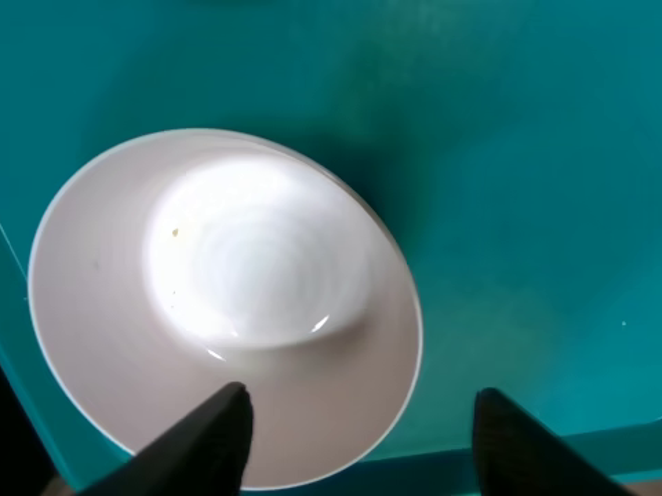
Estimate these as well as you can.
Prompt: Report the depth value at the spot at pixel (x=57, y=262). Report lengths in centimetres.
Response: It's about 14.1 centimetres away.

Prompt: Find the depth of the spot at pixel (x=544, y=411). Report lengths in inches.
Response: Close to 7.1 inches.

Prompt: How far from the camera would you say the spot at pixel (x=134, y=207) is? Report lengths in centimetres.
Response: Estimated at 15.3 centimetres.

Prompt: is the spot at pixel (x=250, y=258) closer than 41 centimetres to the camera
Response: Yes

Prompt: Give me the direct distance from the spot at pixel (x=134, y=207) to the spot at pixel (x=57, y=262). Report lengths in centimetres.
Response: I'd say 2.8 centimetres.

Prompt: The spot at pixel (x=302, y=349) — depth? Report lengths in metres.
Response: Its depth is about 0.181 metres.

